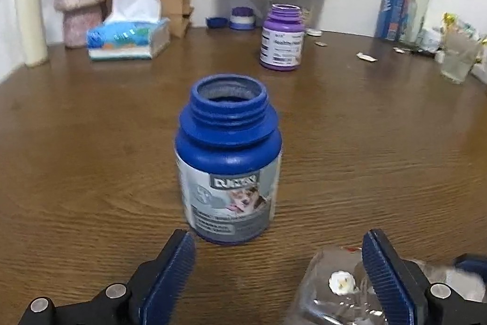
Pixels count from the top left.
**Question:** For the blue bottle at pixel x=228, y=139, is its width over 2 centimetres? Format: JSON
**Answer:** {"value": true}

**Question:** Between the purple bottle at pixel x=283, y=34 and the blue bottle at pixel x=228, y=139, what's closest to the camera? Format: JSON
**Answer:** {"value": "blue bottle"}

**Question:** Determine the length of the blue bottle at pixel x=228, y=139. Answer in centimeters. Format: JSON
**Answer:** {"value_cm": 10.6}

